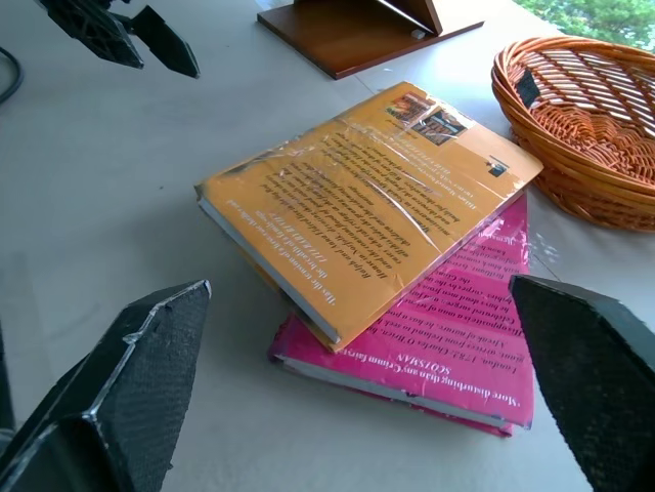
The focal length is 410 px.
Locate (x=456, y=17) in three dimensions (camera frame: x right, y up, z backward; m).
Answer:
(0.177, 0.299, -0.522)

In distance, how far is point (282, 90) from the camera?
423 millimetres

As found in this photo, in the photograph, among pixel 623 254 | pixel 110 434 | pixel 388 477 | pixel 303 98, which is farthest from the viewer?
pixel 303 98

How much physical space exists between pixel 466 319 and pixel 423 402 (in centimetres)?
5.6

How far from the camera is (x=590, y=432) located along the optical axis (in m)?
0.070

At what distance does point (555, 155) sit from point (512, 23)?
0.375 m

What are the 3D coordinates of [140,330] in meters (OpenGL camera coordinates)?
(-0.031, -0.014, -0.068)

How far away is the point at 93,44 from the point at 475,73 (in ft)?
1.304

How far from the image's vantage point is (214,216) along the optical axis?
257mm

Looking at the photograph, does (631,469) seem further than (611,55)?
No

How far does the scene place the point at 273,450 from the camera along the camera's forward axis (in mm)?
217

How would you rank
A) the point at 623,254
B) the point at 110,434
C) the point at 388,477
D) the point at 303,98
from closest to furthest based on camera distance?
the point at 110,434 → the point at 388,477 → the point at 623,254 → the point at 303,98

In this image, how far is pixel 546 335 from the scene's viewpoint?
0.278ft

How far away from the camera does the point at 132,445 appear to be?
0.205ft

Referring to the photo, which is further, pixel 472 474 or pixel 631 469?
pixel 472 474

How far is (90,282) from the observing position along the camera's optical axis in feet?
0.884

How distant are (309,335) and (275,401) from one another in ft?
0.144

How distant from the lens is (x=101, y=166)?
33.4 cm

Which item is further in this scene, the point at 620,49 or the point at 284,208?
the point at 620,49

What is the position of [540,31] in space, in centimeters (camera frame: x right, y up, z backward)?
(30.3, 29.7, -55.0)

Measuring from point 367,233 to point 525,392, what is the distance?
0.400ft

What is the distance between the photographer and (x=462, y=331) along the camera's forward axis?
23.4 cm
